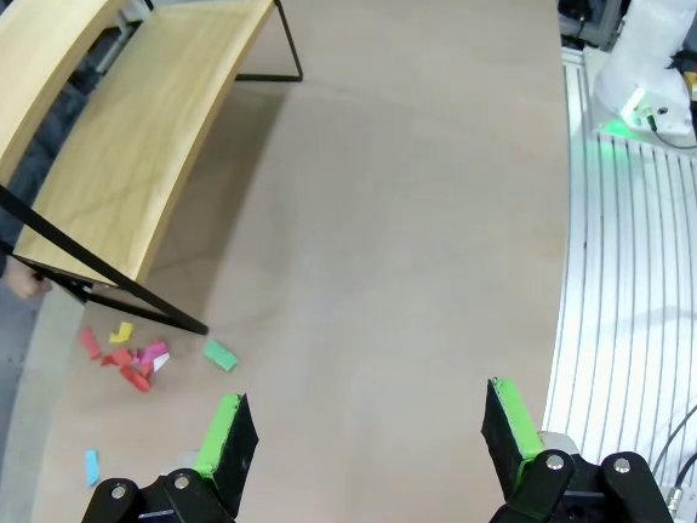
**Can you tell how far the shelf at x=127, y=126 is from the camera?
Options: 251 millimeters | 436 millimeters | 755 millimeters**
436 millimeters

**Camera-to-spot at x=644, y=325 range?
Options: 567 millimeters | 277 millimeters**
567 millimeters

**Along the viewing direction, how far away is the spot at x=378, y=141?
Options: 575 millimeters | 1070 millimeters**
575 millimeters

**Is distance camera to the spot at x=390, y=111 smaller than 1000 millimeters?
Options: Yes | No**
Yes

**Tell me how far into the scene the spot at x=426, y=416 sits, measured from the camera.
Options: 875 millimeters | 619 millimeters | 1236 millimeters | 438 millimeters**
438 millimeters

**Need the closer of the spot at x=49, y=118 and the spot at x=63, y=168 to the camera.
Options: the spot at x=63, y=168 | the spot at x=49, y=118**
the spot at x=63, y=168

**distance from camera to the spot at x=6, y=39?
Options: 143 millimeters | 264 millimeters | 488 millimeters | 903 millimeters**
264 millimeters

